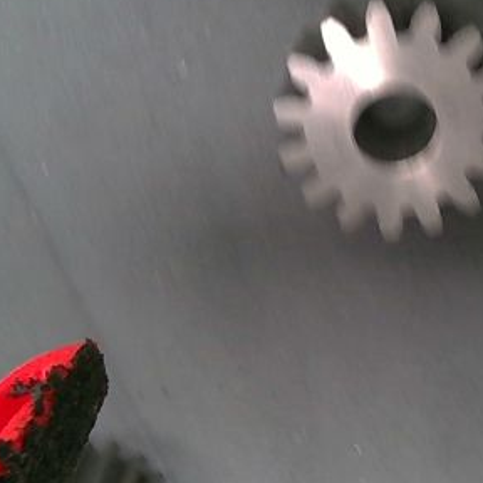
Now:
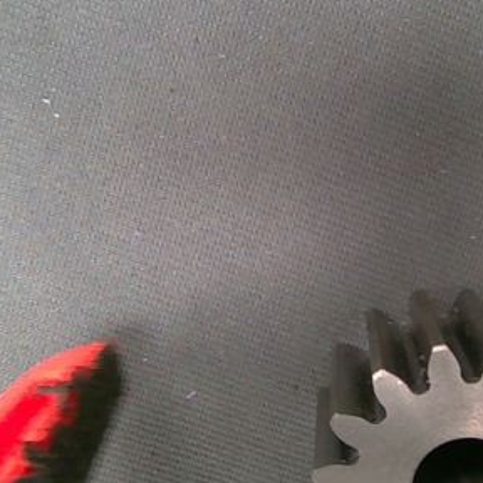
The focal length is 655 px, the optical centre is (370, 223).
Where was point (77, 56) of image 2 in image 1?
out of view
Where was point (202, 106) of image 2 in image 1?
out of view
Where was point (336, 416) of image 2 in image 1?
[290, 55]
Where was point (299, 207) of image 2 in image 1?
out of view
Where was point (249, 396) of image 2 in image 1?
[230, 68]
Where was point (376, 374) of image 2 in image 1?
[323, 19]
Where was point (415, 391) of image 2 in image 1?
[354, 37]
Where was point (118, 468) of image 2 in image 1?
[125, 125]
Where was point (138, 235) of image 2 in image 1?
out of view
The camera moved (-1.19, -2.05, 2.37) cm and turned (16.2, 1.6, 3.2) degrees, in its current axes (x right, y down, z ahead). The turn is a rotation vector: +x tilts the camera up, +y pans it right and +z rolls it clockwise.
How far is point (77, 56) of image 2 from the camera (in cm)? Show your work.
In image 1: out of view, so can't triangulate
Depth ≈ 9.5 cm
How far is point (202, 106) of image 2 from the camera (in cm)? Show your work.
In image 1: out of view, so can't triangulate
Depth ≈ 9.8 cm
